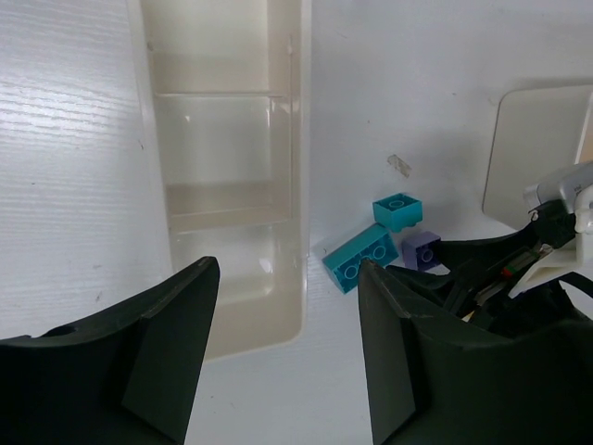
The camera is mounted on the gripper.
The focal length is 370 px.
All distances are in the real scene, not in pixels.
Estimate the distance that separates the point at (117, 99) and the point at (272, 429). -> ~34.8 centimetres
Find the distance between the point at (57, 270) and the camera. -> ~26.1 centimetres
Taking depth into account, what's the distance between the point at (153, 39) and the point at (57, 270)? -> ~17.5 centimetres
I'm wondering how far the point at (392, 348) is from the point at (428, 194). -> ~30.0 centimetres
For the point at (428, 194) and the point at (153, 39), which is farther from the camera? -> the point at (428, 194)
Estimate the distance between the camera and the point at (321, 352). -> ~37.5 centimetres
I'd like the distance from the camera to the point at (392, 348). -> ~8.6 centimetres
